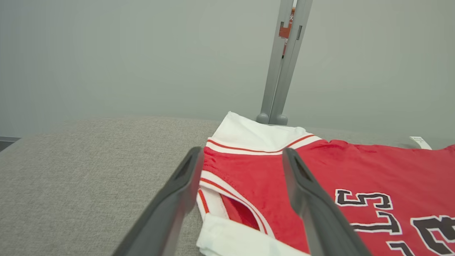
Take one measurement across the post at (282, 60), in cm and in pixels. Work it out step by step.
Real span ≈ 7.3 cm
Edges: (270, 58), (295, 63)
Span in pixels = √((295 - 270)² + (63 - 58)²) = 25 px
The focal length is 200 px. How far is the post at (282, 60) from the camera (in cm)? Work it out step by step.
Depth = focal length · real span / span in pixels = 200 · 7.3 / 25 = 58.4 cm
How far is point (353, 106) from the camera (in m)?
0.646
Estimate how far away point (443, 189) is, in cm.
24.3
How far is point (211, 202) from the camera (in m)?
0.185
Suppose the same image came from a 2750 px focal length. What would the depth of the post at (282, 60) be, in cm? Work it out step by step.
Depth = focal length · real span / span in pixels = 2750 · 7.3 / 25 = 803.0 cm
